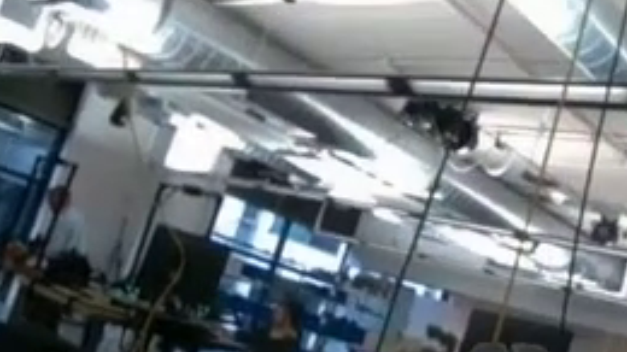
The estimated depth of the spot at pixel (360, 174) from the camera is 5.843 metres.
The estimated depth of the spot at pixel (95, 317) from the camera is 4.967 metres.
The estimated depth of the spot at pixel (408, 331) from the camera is 5.390 metres.
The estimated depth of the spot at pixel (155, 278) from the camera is 4.889 metres.
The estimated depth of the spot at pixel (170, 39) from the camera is 5.281 metres.
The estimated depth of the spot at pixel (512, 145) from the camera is 5.512 metres.
